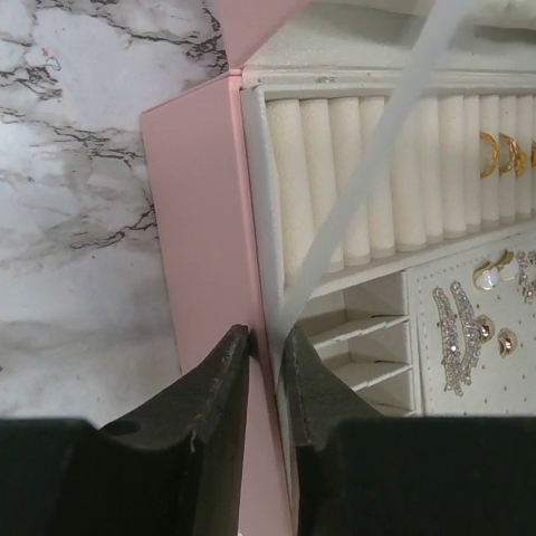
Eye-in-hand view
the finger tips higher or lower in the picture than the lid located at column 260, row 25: lower
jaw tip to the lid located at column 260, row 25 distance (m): 0.09
